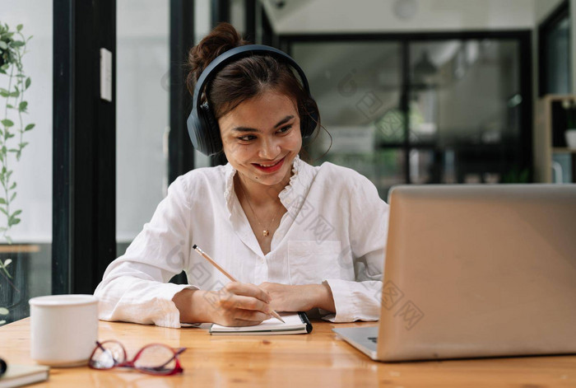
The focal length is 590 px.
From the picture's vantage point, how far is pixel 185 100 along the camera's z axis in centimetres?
268

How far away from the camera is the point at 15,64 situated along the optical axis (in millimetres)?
1351

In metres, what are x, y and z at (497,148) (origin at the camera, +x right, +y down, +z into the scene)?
(2.12, -0.46, 6.02)

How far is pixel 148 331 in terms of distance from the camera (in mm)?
1158

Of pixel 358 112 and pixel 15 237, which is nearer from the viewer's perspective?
pixel 15 237

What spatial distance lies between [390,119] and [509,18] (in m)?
1.58

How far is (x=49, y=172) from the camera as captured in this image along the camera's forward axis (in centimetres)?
152

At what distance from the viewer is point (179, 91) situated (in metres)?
2.69

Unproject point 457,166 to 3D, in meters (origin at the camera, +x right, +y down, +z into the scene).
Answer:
(1.70, -0.27, 5.99)

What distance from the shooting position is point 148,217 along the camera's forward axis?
8.19 ft

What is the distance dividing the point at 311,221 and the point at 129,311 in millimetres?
560

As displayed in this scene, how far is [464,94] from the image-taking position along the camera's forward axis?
237 inches

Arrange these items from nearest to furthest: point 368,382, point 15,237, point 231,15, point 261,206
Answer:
1. point 368,382
2. point 15,237
3. point 261,206
4. point 231,15

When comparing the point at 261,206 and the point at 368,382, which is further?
the point at 261,206

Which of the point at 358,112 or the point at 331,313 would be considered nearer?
the point at 331,313

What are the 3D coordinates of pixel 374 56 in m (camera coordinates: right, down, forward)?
(0.90, -1.43, 6.18)

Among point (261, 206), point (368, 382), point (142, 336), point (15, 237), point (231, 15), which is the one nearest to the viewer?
point (368, 382)

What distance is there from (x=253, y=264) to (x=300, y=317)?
38 centimetres

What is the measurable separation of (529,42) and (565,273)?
19.1 feet

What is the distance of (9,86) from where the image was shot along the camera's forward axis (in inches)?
52.2

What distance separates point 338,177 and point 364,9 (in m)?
4.96

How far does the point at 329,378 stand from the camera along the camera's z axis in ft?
2.64

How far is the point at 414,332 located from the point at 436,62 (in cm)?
566
